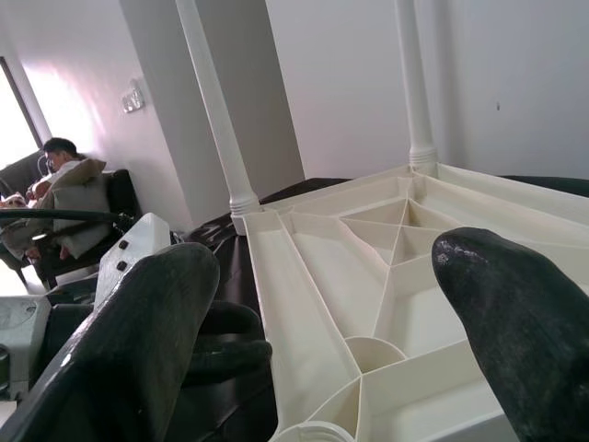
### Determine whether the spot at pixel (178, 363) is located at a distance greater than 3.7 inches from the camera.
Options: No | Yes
No

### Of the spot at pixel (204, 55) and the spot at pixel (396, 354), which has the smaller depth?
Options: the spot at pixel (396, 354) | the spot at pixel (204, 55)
the spot at pixel (396, 354)

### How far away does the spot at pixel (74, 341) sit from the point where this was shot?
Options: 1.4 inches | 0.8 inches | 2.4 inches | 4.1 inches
2.4 inches

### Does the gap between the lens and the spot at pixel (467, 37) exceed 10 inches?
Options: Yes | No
Yes

